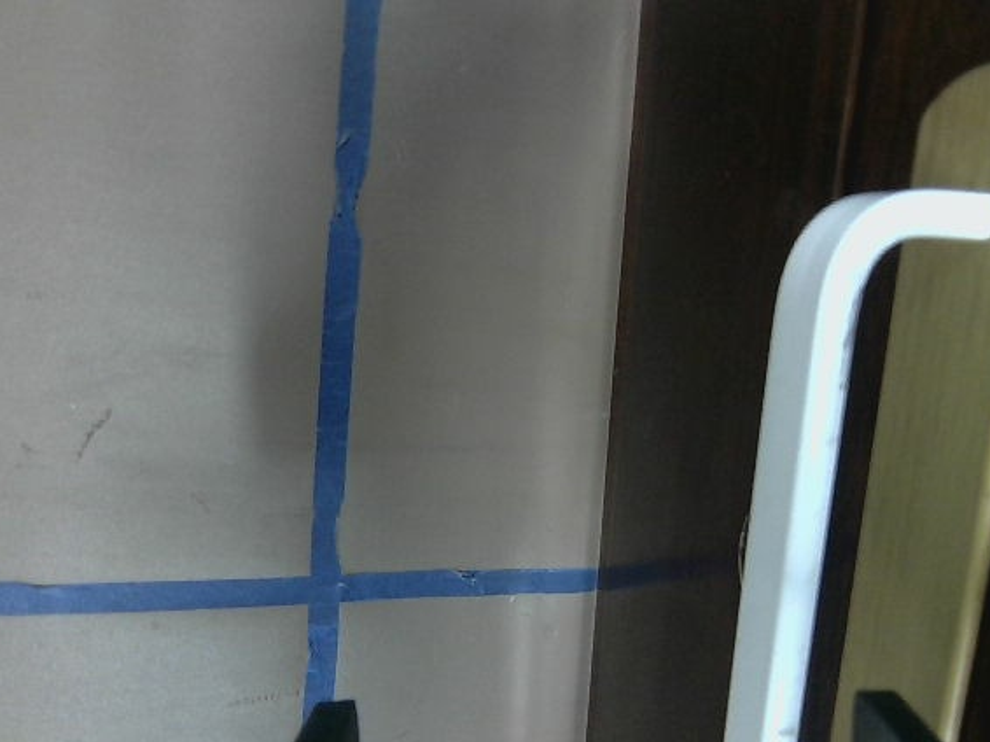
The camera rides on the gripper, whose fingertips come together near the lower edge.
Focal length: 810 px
**Question:** I'm trying to aim at the white handle — tell me the sideways and up/down shift.
A) 35 mm left, then 42 mm up
B) 35 mm right, then 42 mm down
C) 35 mm right, then 42 mm up
D) 35 mm left, then 42 mm down
**Answer:** C

**Question:** To get the tool pointing straight at the brass plate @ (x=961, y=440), which way do I go and by how much?
A) 58 mm right, then 57 mm up
B) 58 mm right, then 57 mm down
C) 58 mm left, then 57 mm up
D) 58 mm left, then 57 mm down
**Answer:** A

